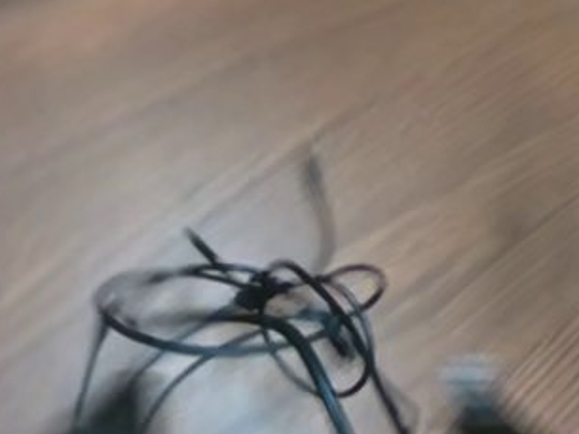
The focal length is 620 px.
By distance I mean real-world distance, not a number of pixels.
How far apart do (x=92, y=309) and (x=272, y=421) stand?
17.2 centimetres

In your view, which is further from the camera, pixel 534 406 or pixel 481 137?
pixel 481 137

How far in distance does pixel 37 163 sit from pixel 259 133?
200mm

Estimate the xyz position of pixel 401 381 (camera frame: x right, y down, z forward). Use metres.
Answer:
(0.097, 0.142, 0.534)

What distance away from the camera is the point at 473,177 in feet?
2.016

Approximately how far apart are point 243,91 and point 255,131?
0.045m

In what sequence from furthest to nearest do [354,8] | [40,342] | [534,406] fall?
[354,8] > [534,406] > [40,342]

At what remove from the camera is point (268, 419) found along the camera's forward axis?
1.662 feet

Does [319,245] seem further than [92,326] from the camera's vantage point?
Yes

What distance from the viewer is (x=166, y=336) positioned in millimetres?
515

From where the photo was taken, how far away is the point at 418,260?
0.574 m

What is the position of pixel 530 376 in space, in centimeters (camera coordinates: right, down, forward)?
(21.8, 14.4, 55.5)

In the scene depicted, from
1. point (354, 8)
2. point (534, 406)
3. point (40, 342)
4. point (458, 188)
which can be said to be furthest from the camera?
point (354, 8)

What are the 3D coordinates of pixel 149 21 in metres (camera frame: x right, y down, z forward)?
(-0.140, -0.196, 0.613)

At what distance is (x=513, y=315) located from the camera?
57.1cm

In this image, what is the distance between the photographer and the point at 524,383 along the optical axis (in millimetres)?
551

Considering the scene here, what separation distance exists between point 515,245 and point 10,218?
1.513 ft

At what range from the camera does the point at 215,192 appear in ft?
1.852

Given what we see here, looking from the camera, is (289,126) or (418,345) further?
(289,126)

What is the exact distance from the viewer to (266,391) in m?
0.513

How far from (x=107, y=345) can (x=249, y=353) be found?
115mm

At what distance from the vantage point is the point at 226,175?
1.877 ft

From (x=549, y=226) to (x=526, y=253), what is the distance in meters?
0.042
